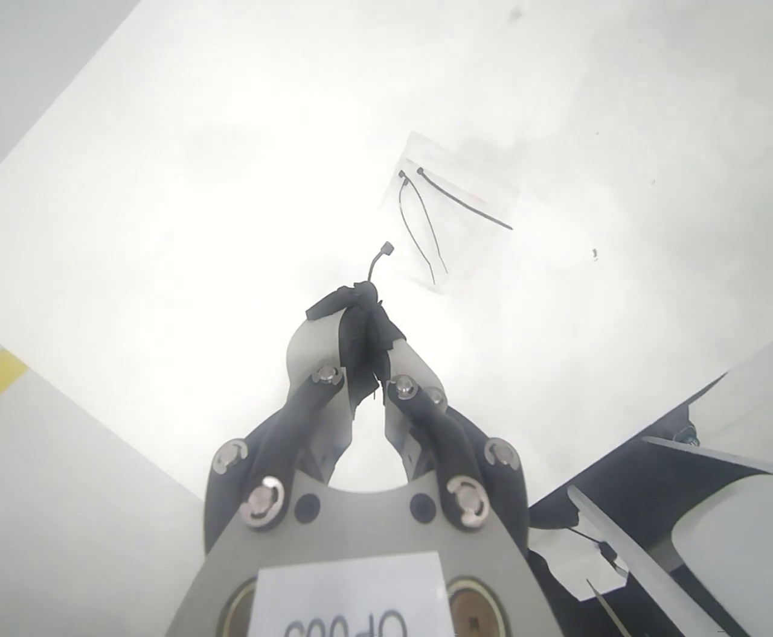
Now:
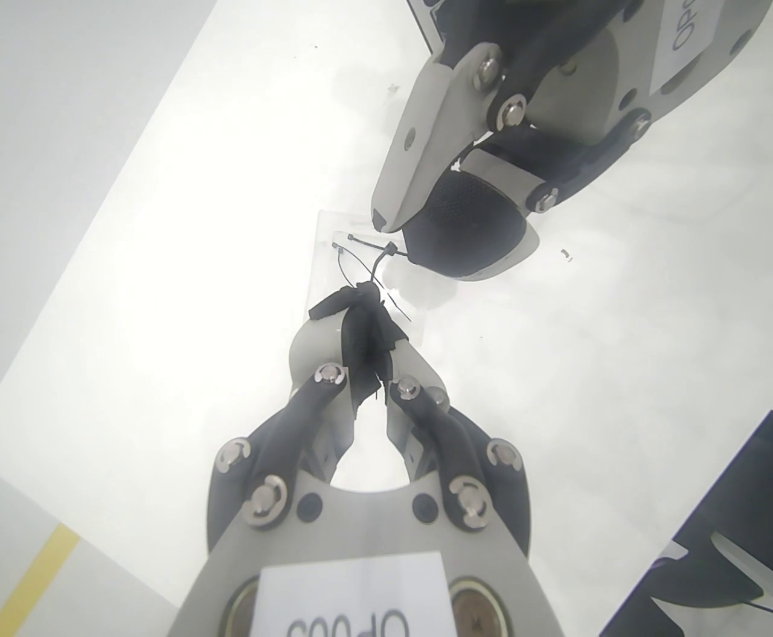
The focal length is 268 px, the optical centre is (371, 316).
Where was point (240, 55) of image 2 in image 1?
out of view
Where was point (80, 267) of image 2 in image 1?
[84, 93]
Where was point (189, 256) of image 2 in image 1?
[233, 129]
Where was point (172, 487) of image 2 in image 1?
[171, 367]
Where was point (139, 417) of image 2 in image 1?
[143, 292]
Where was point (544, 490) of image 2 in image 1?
[497, 433]
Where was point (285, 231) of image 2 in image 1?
[351, 139]
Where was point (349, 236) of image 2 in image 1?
[416, 169]
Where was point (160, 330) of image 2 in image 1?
[183, 206]
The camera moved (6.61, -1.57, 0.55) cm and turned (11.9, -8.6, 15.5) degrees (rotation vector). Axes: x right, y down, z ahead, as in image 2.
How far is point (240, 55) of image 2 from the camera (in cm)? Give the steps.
Match in image 1: out of view, so can't triangulate
Depth by eye ≈ 24.9 cm
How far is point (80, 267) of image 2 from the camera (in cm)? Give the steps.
Match in image 1: (84, 93)
Lens distortion: small
Without the rotation = (84, 93) rotated by (-11.9, 8.6, -15.5) degrees = (151, 253)
Parallax in x = 151 - 80 = 71 px
Pixels from centre = 151 - 371 = -220 px
Depth = (focal length * move right - pixels from centre * move ahead) / parallax = (268 * 6.61 - (-220) * 0.55) / 71 = (1771.48 - (-121)) / 71 = 1892.48 / 71 = 26.7 cm
